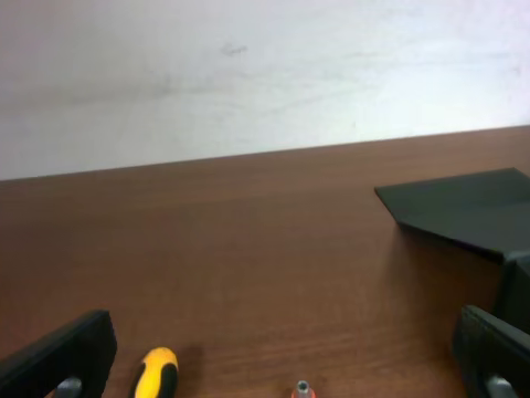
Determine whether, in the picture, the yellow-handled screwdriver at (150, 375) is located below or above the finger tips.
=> In the picture, the yellow-handled screwdriver at (150, 375) is below the finger tips.
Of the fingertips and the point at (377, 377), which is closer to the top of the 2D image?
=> The fingertips are nearer the top of the 2D image than the point at (377, 377).
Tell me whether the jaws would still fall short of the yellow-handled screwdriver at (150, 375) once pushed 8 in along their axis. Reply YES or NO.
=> NO.
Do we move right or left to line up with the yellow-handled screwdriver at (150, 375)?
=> Going by the photo, left.
